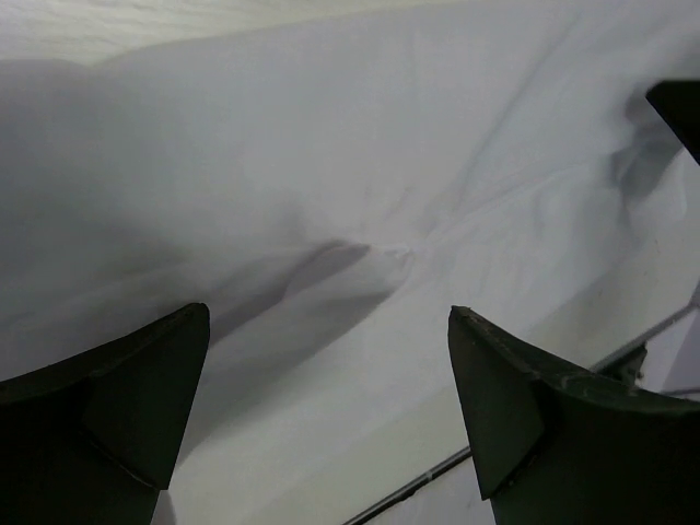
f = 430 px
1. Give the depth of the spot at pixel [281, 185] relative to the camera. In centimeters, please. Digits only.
16.6
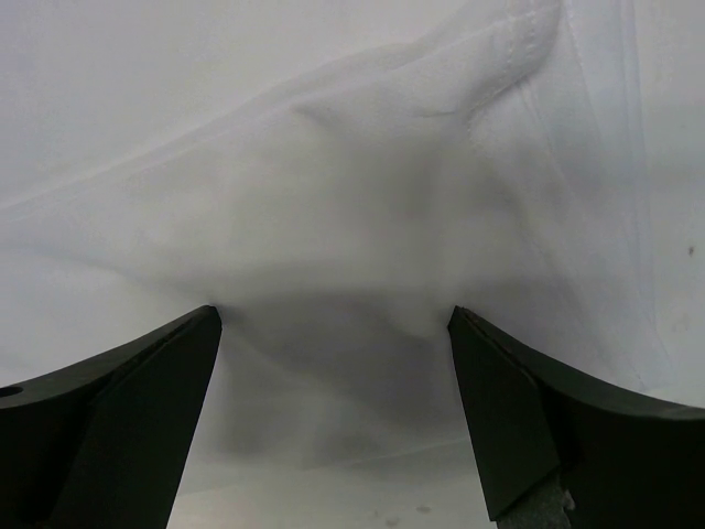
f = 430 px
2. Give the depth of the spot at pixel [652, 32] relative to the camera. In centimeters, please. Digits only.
11.8
